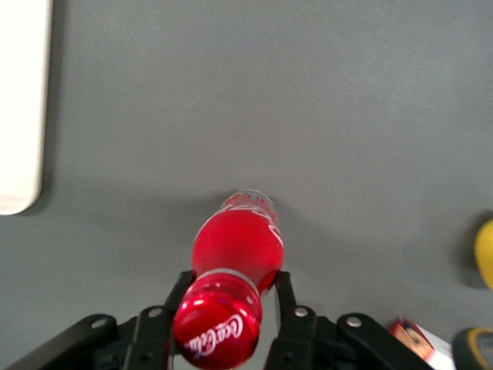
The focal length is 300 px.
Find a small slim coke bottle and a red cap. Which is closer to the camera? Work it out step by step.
Small slim coke bottle: pixel (239, 252), depth ~ 14.0 cm
Red cap: pixel (216, 324), depth ~ 9.8 cm
Comparison: 9.8 < 14.0
Answer: red cap
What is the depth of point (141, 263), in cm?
31.2
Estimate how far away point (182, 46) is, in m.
0.27
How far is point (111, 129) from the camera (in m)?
0.29
